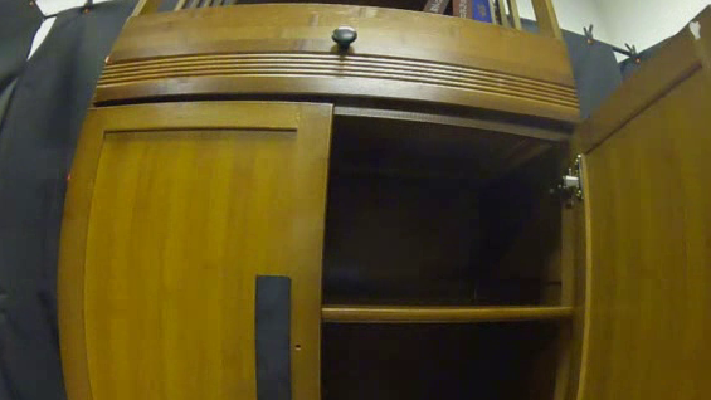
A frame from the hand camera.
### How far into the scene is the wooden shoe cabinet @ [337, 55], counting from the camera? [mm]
422

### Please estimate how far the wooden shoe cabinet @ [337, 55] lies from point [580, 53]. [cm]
110.8

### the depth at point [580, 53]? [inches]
44.3

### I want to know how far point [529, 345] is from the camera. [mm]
461

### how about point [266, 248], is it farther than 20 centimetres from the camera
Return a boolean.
true

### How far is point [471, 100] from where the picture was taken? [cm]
41.5

